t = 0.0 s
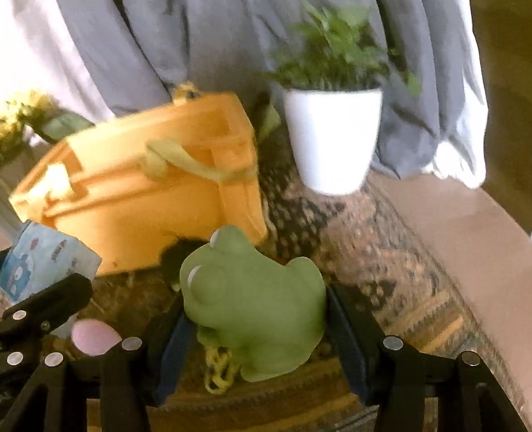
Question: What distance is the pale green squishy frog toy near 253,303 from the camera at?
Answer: Looks like 92 millimeters.

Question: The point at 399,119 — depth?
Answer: The depth is 405 millimeters.

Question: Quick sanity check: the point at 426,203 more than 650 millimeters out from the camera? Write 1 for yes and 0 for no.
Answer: 0

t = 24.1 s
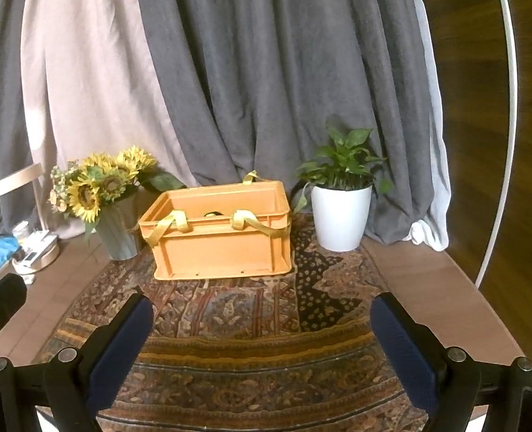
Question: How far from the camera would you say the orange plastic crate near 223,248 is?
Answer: The camera is 544 millimeters from the orange plastic crate near 223,248.

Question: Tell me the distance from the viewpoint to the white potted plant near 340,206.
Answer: It's about 576 millimeters away.

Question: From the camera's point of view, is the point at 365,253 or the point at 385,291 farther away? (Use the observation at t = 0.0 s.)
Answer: The point at 365,253, by depth.

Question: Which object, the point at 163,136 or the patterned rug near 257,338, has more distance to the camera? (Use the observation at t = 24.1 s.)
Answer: It would be the point at 163,136.

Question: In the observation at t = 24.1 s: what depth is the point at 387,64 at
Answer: Close to 474 millimeters.

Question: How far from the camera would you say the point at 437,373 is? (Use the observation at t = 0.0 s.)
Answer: Roughly 61 millimeters from the viewpoint.

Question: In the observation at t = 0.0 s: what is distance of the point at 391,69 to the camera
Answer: About 368 millimeters.

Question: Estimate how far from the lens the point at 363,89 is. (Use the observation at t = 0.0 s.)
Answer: I'd estimate 318 millimeters.

